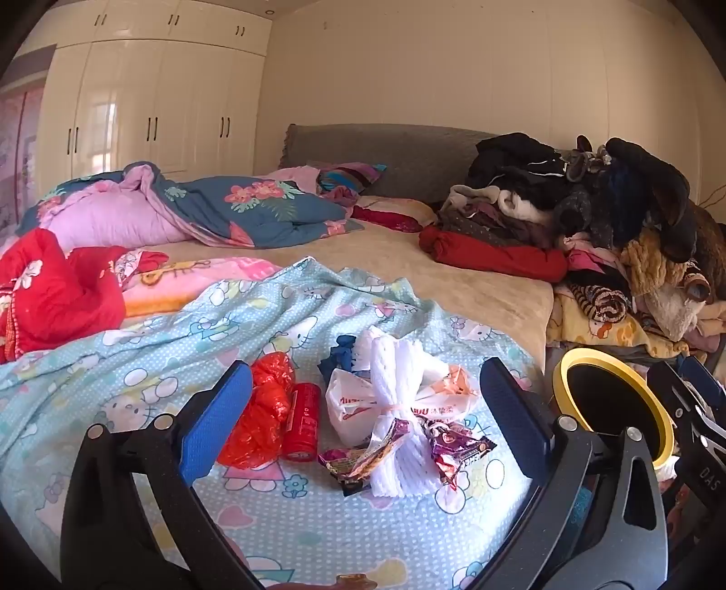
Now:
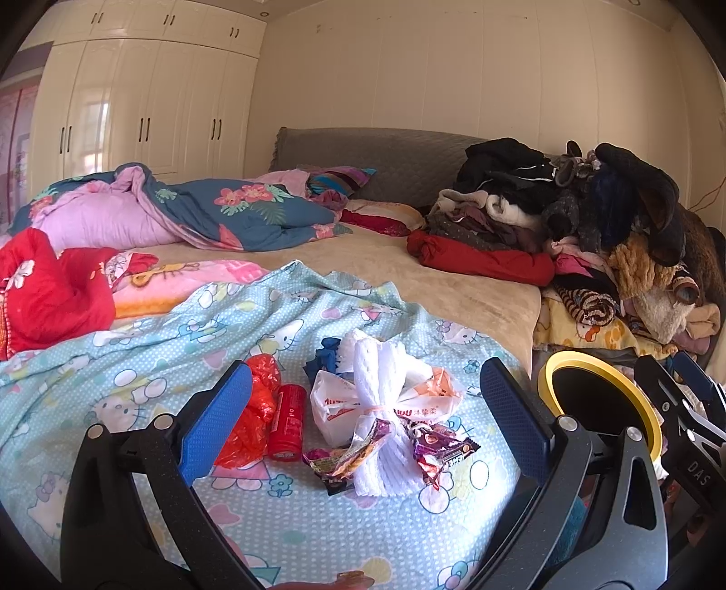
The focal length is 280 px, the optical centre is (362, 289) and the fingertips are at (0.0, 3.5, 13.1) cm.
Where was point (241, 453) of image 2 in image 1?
[255, 454]
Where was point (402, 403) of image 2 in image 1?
[419, 401]
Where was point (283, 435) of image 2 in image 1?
[298, 435]
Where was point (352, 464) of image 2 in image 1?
[369, 464]
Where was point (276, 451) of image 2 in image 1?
[290, 451]
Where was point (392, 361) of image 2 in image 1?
[410, 359]
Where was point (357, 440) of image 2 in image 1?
[375, 441]
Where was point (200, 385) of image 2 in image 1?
[211, 384]
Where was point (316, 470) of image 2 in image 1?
[332, 471]
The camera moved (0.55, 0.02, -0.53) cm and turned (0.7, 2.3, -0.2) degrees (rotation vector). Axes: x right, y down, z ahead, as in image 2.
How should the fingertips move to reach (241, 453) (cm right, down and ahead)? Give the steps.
Match in image 1: (255, 454)
Lens distortion: too large to triangulate
Depth ≈ 19.9 cm
Right of the camera ≈ -10.7 cm
Down from the camera ≈ 14.6 cm
From the fingertips = (right, down, depth) - fingertips = (-10.7, 14.6, 19.9) - (0.0, 3.5, 13.1) = (-10.7, 11.1, 6.8) cm
Is that point where the fingertips would close? no
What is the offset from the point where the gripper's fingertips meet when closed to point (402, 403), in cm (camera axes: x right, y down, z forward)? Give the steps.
Match in image 1: (419, 401)
Lens distortion: small
Without the rotation = (419, 401) rotated by (-0.7, -2.3, 0.2) degrees = (407, 404)
Parallax in x = 407 - 402 = 5 px, too small to triangulate
Depth ≈ 27.0 cm
Right of the camera ≈ 4.1 cm
Down from the camera ≈ 11.8 cm
From the fingertips = (right, down, depth) - fingertips = (4.1, 11.8, 27.0) - (0.0, 3.5, 13.1) = (4.1, 8.3, 13.9) cm
Is that point where the fingertips would close? no
